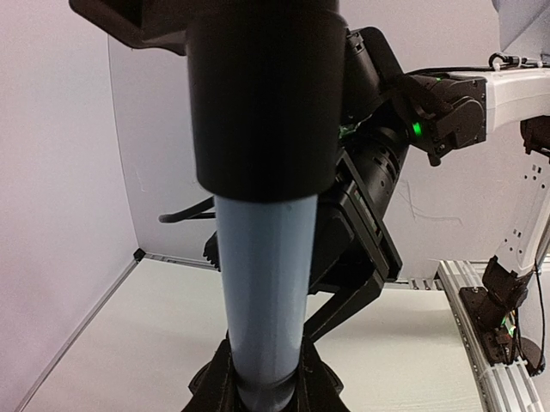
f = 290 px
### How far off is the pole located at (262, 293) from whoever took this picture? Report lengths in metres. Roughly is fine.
0.06 m from the camera.

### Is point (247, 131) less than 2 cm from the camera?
No.

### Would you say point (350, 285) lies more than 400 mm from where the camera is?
No.

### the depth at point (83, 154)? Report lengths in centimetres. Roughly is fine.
Somewhere near 49 cm.

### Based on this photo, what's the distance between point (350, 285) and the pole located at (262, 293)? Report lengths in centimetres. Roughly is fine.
roughly 11 cm

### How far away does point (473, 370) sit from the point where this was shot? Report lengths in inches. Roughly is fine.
Its depth is about 14 in.

